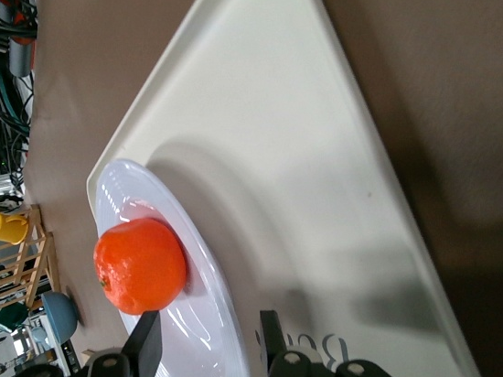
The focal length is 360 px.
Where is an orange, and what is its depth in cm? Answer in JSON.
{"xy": [140, 261], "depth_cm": 24.5}
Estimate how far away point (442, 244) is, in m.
0.125
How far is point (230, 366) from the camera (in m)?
0.248
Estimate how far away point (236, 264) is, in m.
0.228
